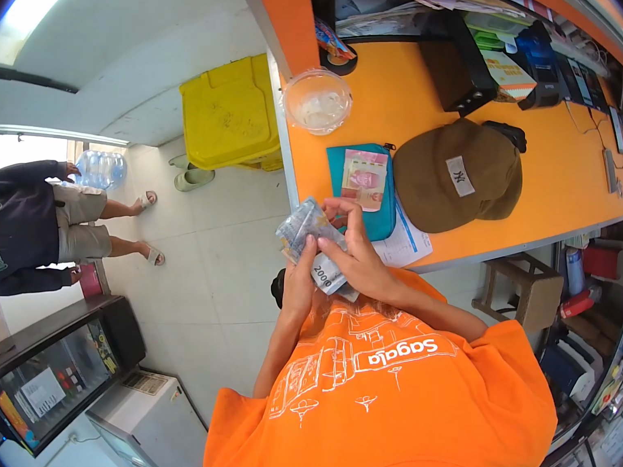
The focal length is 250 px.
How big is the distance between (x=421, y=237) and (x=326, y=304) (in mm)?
199

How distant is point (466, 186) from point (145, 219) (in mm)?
1760

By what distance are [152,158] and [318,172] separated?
4.944ft

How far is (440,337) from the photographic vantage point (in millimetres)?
226

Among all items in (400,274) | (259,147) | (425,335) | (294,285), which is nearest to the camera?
(425,335)

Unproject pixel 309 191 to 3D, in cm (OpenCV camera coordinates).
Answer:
(-0.3, -6.9, 40.5)

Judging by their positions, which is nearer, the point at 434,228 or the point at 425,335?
the point at 425,335

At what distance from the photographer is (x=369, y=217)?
38.9cm

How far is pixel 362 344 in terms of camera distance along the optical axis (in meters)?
0.254

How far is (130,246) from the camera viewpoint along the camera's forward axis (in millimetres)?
1285

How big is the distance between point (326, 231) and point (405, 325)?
155mm

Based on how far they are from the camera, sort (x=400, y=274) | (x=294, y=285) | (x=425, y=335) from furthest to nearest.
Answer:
(x=400, y=274) → (x=294, y=285) → (x=425, y=335)

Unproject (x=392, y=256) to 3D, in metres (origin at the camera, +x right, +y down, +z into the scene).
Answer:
(0.136, 0.038, 0.405)

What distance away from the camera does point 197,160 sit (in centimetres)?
76.1

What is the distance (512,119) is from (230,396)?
0.686 meters

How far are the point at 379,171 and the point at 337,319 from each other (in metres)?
0.224

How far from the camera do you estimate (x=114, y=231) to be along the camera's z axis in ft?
4.617

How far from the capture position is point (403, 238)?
399 millimetres

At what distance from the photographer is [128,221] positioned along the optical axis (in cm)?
143.0

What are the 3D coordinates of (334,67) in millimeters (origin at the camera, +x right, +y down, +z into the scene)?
(39, -292, 369)

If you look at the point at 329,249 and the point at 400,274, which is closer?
the point at 329,249

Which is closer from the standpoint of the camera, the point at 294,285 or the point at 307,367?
the point at 307,367

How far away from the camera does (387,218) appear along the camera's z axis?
382 millimetres
